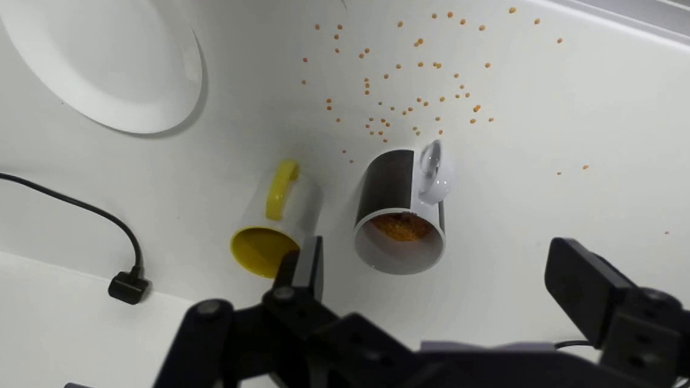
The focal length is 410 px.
How much more distant from the viewpoint is the surface at <363, 311> than the surface at <273, 34>? Tell me briefly. Estimated 26.0 cm.
Need depth of the surface at <149, 131> from the camera. Answer in a sentence. The camera is 45.6 cm from the surface at <149, 131>.
Tell me: the surface at <41, 284> or the surface at <679, 291>, which is nearer the camera? Tell me briefly. Should be the surface at <679, 291>.
I want to know how far the surface at <137, 236> is from the camera. Tell me briefly. 60.6 cm, roughly.
So is the surface at <65, 120> further from the camera than 68 cm, would you say? Nope
